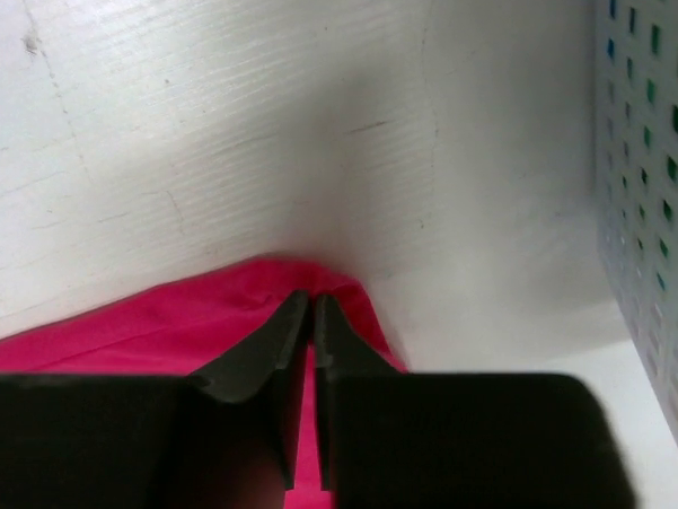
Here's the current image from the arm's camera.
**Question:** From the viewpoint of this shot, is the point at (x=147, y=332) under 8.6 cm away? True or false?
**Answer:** false

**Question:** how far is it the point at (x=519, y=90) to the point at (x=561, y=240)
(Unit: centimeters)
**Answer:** About 6.6 cm, straight-line.

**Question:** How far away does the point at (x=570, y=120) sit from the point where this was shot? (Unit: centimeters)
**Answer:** Roughly 14.5 cm.

